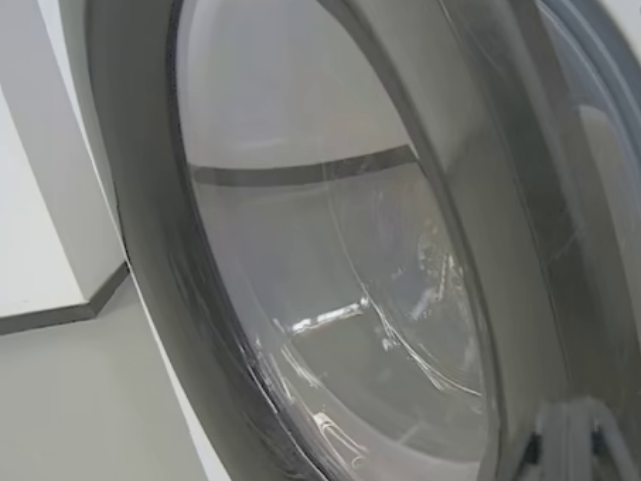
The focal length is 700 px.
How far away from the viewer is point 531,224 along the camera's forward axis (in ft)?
0.55

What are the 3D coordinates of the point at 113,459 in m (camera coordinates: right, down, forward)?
(-0.346, 0.376, 1.295)

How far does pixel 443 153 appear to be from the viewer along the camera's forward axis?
0.19 meters

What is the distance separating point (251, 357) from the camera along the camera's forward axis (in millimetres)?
560

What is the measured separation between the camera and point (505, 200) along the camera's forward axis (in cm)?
17.2

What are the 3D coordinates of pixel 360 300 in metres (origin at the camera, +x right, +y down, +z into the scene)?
(0.027, 0.043, 0.525)

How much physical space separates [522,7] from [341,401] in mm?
405

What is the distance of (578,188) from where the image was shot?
162 mm

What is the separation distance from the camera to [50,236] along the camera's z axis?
200.4 cm

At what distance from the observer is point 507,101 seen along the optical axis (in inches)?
6.51

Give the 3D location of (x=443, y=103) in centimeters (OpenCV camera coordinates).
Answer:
(3.1, -3.5, 18.3)

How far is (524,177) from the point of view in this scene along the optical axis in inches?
6.56

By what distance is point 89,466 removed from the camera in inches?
50.61

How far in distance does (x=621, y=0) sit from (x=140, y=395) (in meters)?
1.38
